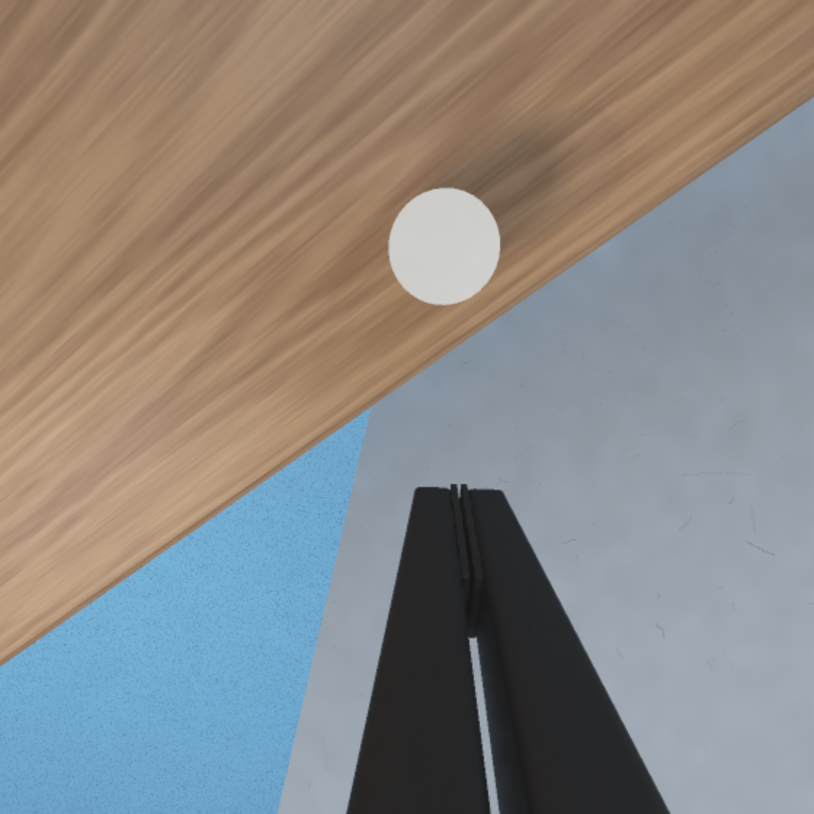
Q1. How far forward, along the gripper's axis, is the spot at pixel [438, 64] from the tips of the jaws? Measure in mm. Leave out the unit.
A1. 13

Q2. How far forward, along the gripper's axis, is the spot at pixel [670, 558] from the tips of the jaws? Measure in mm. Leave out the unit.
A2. 114

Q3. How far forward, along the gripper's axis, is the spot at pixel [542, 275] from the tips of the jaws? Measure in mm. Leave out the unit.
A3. 13

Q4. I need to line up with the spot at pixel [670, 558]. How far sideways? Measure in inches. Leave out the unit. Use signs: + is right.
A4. 4.7

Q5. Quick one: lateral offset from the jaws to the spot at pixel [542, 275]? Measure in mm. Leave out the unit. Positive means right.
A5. 15

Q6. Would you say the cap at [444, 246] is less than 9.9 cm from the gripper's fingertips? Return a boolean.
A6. True

